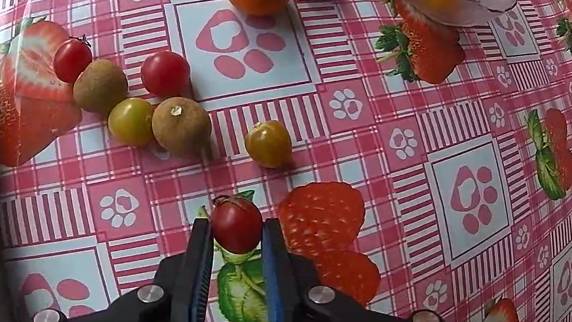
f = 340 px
Question: Quick check: the red cherry tomato at x=165, y=71 wider than 4 cm?
Answer: no

Question: How much is the distance from the brown fruit at x=101, y=86 to the red cherry tomato at x=165, y=71? Measure in cm.
Answer: 3.1 cm

